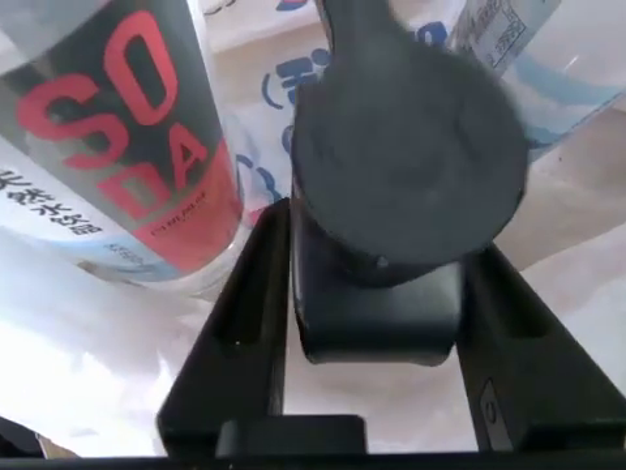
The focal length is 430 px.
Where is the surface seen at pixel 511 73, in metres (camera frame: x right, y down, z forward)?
(0.058, -0.047, 0.120)

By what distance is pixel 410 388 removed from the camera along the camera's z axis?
0.592 ft

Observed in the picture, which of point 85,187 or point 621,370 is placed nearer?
point 85,187

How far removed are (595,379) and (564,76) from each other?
8.1 centimetres

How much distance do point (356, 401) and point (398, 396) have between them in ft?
0.060

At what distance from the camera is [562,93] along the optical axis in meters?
0.117

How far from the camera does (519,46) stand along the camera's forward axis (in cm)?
11.2

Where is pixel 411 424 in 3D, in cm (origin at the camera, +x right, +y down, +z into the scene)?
(4.2, 8.0, 17.7)

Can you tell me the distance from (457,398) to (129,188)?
0.529 feet

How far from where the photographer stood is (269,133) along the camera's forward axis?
0.663 ft

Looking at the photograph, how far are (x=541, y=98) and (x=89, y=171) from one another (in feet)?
0.392

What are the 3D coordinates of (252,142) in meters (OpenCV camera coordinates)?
(-0.028, -0.044, 0.201)

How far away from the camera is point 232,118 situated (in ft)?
0.664

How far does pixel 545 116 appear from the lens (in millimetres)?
128

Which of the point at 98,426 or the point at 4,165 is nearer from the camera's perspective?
the point at 4,165

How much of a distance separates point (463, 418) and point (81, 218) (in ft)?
0.552

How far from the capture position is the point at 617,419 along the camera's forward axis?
2.52 inches

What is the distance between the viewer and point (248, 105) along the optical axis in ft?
0.665

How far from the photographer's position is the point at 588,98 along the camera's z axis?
0.117 meters

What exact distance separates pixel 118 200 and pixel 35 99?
1.04 inches
